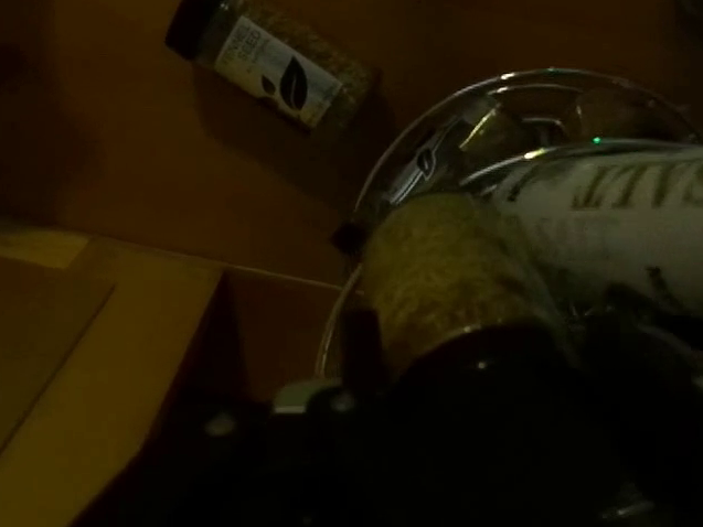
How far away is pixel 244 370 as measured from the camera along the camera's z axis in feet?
1.52

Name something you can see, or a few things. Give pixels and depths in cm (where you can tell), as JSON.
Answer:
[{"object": "jar", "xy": [277, 60], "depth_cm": 34.7}, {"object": "glass spice bottle", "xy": [447, 265]}, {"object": "white bottle", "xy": [658, 221]}]

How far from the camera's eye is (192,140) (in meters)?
0.41

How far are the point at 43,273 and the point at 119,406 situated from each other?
4.07 inches

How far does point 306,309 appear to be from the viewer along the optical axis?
17.48 inches

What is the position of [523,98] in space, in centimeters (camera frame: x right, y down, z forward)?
(7.9, -7.6, 37.1)

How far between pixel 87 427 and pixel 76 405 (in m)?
0.01

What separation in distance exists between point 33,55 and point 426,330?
0.32 metres

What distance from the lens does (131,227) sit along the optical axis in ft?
1.42

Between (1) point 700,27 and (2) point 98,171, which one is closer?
(1) point 700,27

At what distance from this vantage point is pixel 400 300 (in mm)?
174

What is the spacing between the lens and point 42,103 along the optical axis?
0.41m

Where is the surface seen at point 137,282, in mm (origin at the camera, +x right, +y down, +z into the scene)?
(-107, 10, 404)

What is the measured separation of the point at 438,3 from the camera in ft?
1.23

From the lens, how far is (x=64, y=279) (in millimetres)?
391

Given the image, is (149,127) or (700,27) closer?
(700,27)

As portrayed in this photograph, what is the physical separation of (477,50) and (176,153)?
0.16 meters

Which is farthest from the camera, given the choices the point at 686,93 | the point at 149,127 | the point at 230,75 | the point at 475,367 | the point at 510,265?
the point at 149,127
